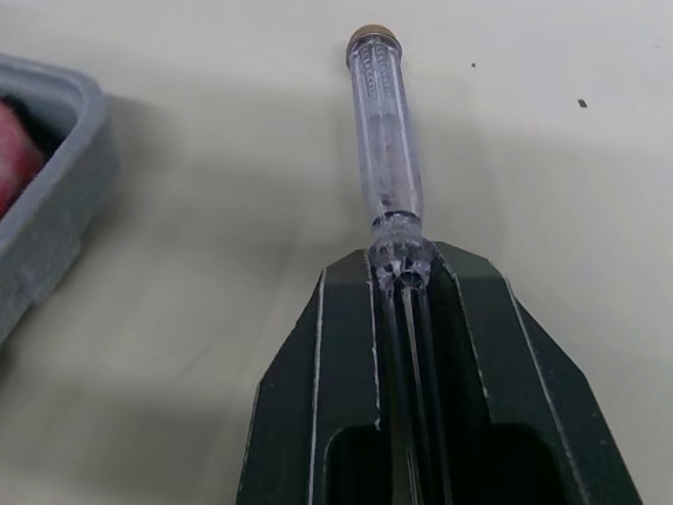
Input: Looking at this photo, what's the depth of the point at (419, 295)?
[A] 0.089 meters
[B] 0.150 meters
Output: [A] 0.089 meters
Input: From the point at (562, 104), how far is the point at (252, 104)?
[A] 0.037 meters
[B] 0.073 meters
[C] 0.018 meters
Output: [B] 0.073 meters
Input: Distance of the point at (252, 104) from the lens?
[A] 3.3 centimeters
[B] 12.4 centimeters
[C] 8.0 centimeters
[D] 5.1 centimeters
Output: [B] 12.4 centimeters
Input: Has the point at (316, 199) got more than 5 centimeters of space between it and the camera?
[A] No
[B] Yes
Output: [B] Yes
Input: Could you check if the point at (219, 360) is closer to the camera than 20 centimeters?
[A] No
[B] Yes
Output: [B] Yes
